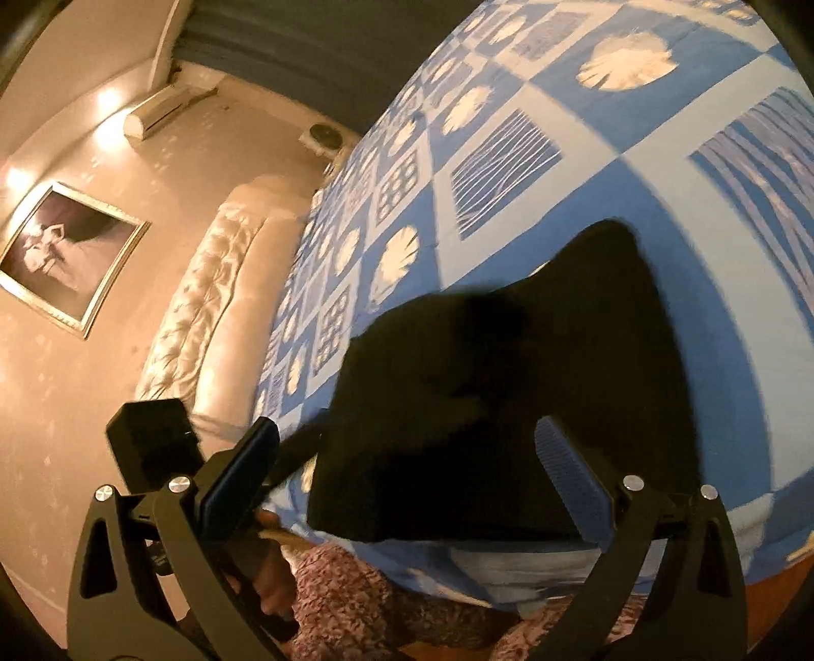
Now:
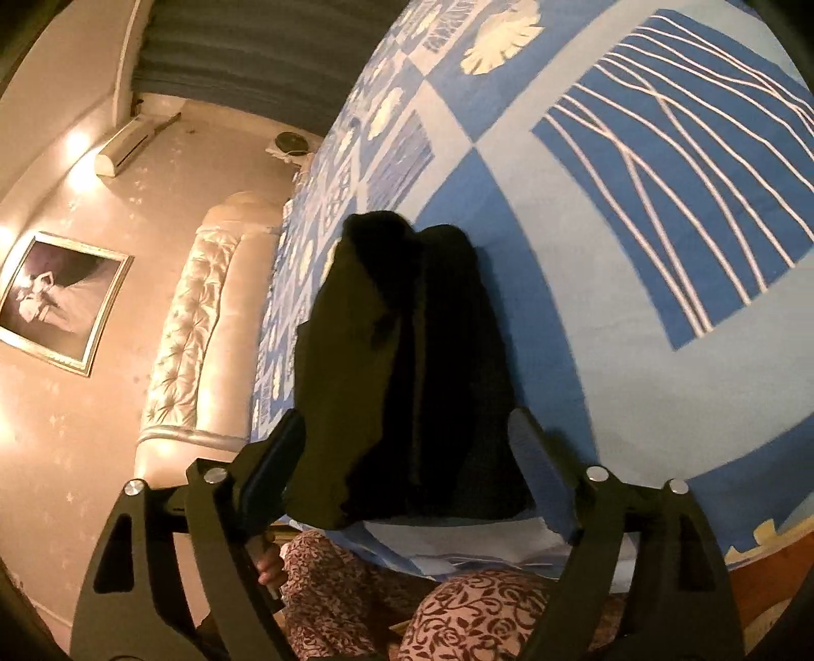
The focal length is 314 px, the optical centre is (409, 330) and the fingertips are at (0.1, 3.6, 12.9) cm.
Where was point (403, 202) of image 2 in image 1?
[518, 197]
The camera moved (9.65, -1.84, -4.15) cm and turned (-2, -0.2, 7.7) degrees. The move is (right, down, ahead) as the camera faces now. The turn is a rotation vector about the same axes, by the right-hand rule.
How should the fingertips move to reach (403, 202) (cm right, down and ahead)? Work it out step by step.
In image 1: (518, 197)
Lens distortion: too large to triangulate
Estimated depth ≈ 31.4 cm
Right of the camera ≈ -0.6 cm
Down from the camera ≈ -13.7 cm
From the fingertips = (right, down, depth) - fingertips = (-0.6, -13.7, 31.4) - (0.1, 3.6, 12.9) = (-0.7, -17.3, 18.5) cm
If I closed now, would that point be between the fingertips? no
